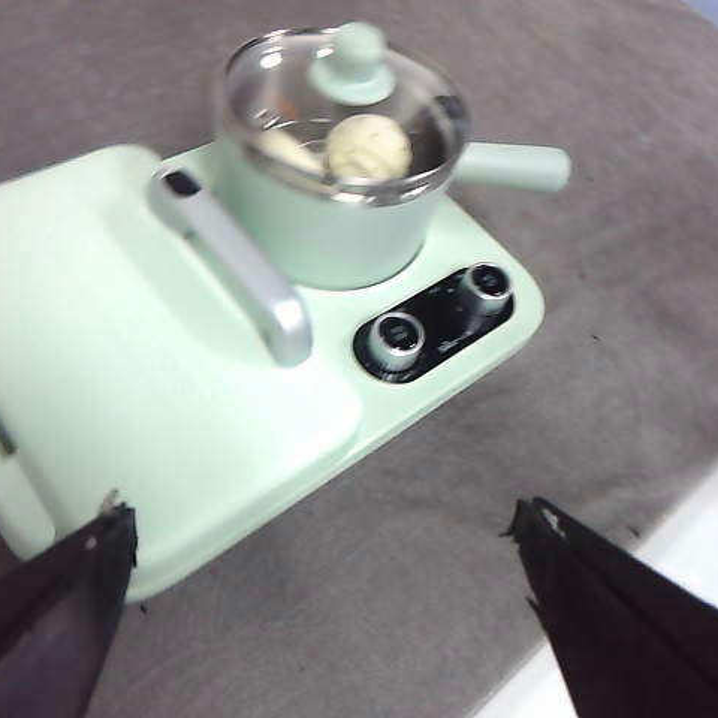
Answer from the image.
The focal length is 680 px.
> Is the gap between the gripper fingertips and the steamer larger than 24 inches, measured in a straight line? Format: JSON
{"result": false}
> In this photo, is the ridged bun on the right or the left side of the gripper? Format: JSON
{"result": "right"}
